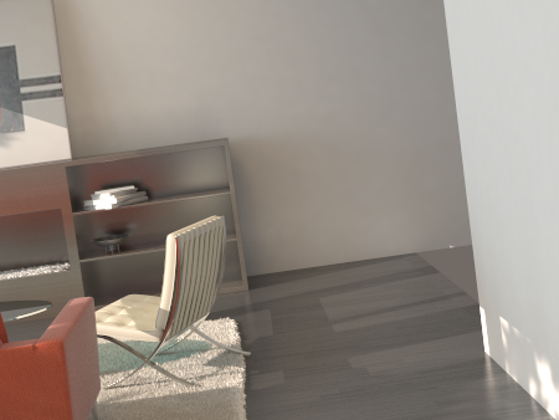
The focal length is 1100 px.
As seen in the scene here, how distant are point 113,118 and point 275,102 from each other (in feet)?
4.33

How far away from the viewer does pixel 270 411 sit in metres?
5.16

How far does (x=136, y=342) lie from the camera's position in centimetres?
688

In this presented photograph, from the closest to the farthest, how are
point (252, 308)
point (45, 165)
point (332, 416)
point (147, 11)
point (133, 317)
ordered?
1. point (332, 416)
2. point (133, 317)
3. point (252, 308)
4. point (45, 165)
5. point (147, 11)

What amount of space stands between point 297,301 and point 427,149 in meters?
2.08

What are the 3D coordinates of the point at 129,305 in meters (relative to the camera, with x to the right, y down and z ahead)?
(-0.84, 0.53, 6.21)

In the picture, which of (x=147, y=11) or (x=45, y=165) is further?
(x=147, y=11)

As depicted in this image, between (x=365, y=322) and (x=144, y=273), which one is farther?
(x=144, y=273)

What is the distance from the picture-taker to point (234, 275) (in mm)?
8977

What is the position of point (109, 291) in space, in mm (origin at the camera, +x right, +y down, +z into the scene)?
(-1370, 657, 8934)

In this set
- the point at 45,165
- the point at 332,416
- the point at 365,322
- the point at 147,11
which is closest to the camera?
the point at 332,416

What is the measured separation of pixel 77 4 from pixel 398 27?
260 cm

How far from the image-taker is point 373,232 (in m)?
9.15

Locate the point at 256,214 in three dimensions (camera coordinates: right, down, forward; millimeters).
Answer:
(-189, 35, 9092)

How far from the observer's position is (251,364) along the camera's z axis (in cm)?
611

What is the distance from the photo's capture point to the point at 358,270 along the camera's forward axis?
28.6 ft

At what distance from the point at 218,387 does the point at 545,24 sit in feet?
8.63

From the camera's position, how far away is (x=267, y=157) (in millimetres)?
9044

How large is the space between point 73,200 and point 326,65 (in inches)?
91.0

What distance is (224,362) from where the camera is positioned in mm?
6095

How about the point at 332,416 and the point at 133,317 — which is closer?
the point at 332,416

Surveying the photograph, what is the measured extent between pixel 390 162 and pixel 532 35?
198 inches

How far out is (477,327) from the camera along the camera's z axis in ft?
20.5
